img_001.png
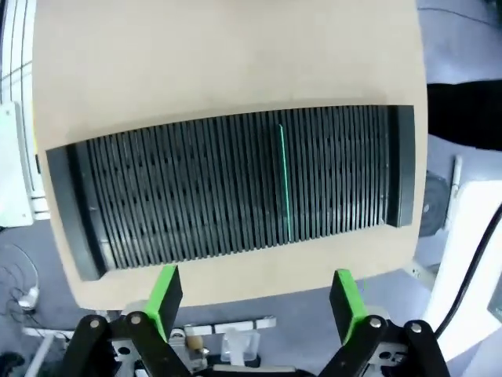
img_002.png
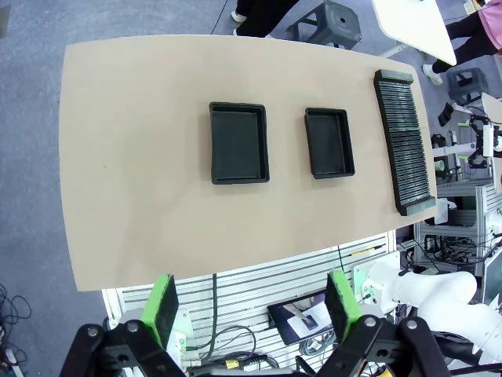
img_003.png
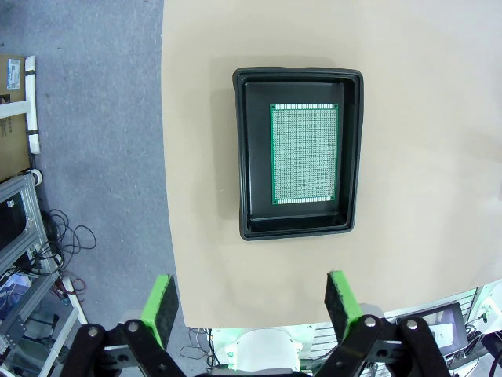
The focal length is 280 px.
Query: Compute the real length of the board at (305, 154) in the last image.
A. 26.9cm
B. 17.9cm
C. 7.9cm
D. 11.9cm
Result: D
